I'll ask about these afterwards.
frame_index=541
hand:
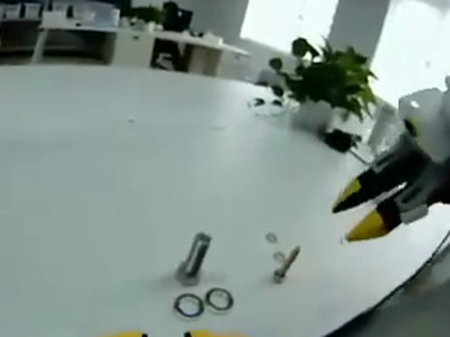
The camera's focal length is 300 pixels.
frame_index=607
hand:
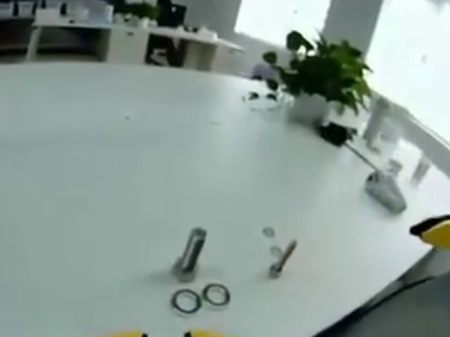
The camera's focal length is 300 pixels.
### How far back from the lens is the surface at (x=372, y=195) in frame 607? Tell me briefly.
About 0.746 m from the camera.

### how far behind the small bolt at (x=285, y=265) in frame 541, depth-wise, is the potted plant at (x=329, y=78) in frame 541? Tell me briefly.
By about 0.626 m.

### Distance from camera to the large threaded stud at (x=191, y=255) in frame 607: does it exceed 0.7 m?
nope

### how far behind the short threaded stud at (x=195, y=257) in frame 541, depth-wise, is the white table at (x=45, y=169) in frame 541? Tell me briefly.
0.108 m.

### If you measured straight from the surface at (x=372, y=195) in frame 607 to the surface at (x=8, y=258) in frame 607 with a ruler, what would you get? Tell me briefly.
roughly 0.819 m

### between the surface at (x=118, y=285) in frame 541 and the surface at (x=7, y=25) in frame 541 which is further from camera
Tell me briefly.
the surface at (x=7, y=25) in frame 541

